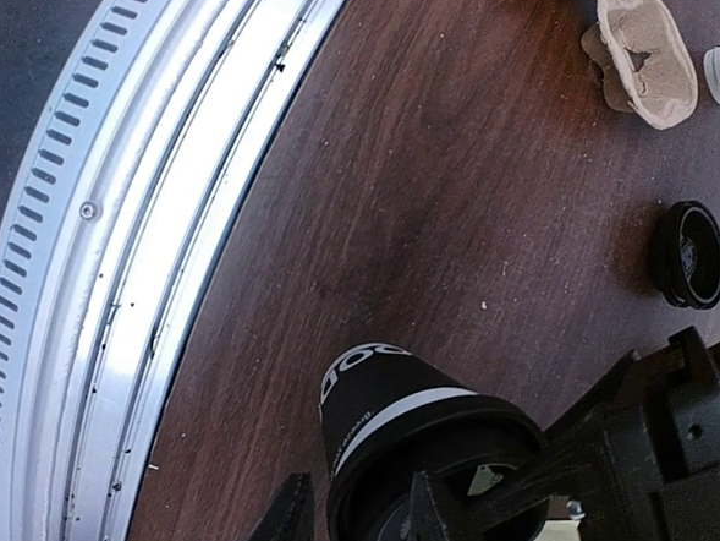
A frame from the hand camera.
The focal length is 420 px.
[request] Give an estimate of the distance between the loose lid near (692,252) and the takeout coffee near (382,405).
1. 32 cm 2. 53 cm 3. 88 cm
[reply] 1.
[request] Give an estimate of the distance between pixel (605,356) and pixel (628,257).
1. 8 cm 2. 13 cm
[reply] 1.
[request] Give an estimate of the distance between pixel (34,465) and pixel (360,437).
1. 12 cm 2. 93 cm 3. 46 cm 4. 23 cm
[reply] 4.
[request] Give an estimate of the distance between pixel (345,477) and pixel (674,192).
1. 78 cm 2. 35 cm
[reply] 2.
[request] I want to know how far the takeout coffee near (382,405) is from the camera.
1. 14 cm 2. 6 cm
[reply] 1.
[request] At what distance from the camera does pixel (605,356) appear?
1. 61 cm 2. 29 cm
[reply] 2.
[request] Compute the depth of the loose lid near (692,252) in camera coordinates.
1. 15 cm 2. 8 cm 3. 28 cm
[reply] 3.
